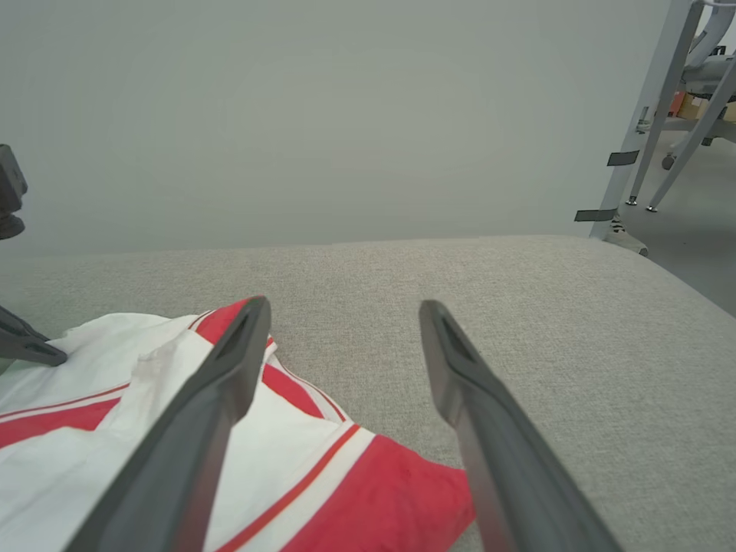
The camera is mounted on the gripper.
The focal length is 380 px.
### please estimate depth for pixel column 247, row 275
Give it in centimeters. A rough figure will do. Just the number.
33

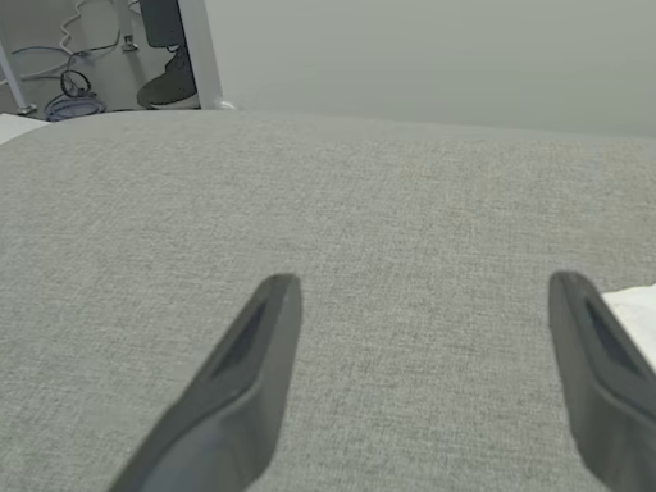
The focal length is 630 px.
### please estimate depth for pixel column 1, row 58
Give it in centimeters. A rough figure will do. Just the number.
125

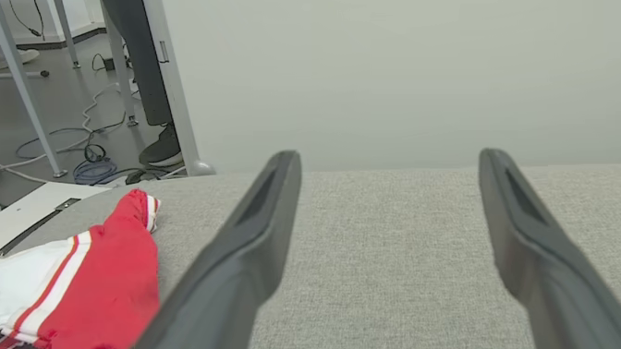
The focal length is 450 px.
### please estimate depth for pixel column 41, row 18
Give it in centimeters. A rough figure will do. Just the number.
247

